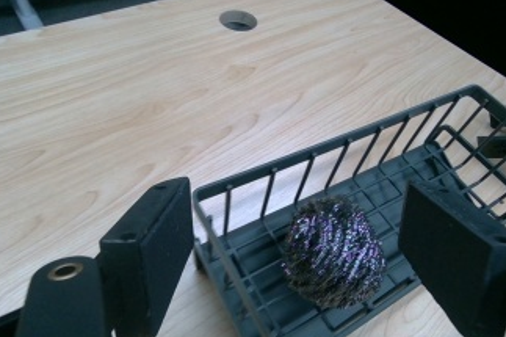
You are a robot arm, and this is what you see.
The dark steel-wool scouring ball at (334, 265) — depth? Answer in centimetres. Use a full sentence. The picture puts the dark steel-wool scouring ball at (334, 265) at a depth of 16.9 cm.
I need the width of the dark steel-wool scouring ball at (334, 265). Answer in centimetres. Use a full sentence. The width across the dark steel-wool scouring ball at (334, 265) works out to 5.1 cm.
